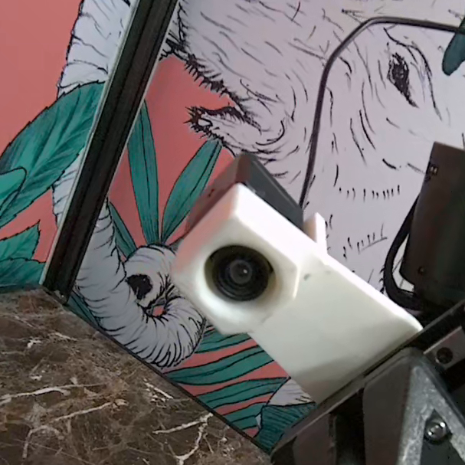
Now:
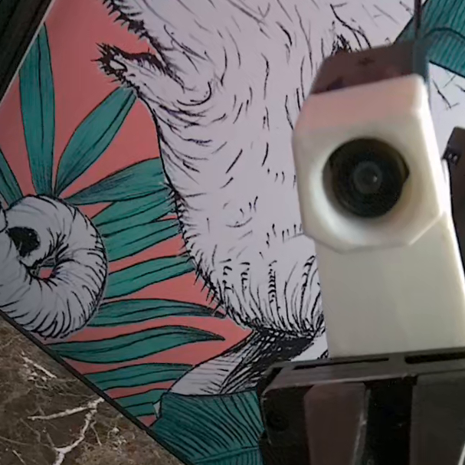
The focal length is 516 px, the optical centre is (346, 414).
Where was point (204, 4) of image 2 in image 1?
[272, 53]
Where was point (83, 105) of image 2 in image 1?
[179, 161]
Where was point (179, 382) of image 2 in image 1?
[276, 394]
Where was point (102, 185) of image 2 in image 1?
hidden
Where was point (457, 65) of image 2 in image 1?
out of view
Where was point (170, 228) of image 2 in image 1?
hidden
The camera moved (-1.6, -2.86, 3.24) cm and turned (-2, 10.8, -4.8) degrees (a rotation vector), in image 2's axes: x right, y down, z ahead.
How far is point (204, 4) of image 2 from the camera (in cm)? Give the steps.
In image 1: (272, 53)
Lens distortion: small, but non-square pixels can throw off triangulation
Depth ≈ 59.4 cm
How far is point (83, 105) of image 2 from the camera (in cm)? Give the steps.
In image 1: (179, 161)
Lens distortion: small, but non-square pixels can throw off triangulation
Depth ≈ 63.2 cm
